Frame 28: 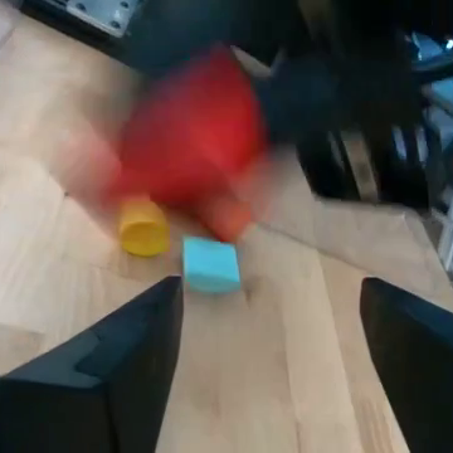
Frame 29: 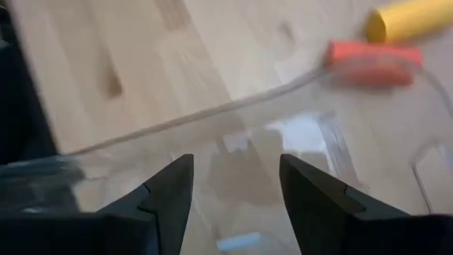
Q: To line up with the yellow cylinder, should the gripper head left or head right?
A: Right.
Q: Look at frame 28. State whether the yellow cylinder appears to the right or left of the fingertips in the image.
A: Left.
